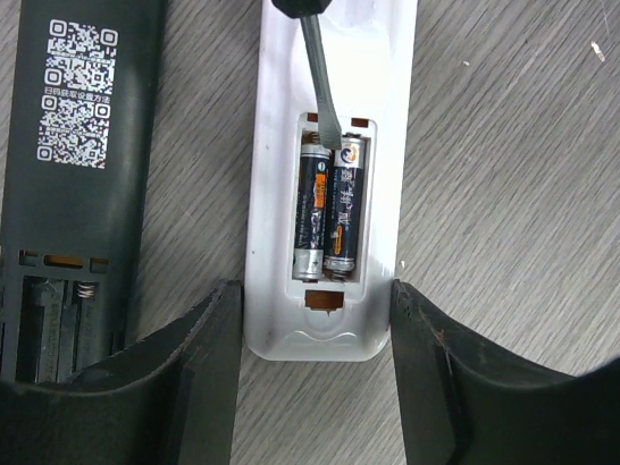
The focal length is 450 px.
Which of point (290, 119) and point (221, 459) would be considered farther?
point (290, 119)

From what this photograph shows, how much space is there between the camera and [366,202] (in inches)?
5.58

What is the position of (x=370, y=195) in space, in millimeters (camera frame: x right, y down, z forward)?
(19, -12, 142)

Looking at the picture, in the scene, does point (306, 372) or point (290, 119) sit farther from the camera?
point (306, 372)

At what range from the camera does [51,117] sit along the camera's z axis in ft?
0.428

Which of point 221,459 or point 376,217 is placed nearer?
point 221,459

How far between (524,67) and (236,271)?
5.10 inches

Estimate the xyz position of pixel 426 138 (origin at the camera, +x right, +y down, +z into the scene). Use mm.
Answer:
(42, -34, 160)

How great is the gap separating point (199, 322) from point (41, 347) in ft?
0.234

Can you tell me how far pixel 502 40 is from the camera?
0.529ft

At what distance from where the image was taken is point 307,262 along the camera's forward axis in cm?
14.0

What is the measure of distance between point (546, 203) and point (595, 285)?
0.040m

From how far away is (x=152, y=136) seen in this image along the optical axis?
0.488 feet

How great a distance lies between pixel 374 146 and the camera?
0.140m

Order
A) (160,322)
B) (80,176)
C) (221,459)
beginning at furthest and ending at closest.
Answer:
(160,322) → (80,176) → (221,459)

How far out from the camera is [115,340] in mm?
141

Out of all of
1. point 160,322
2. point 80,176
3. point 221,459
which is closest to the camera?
point 221,459

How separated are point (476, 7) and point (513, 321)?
11.8 cm

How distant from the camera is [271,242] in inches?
5.50

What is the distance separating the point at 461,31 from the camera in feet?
0.522

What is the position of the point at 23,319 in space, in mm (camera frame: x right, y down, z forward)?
(-87, 26, 137)

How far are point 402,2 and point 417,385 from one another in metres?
0.119

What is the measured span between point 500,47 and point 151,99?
0.406 feet
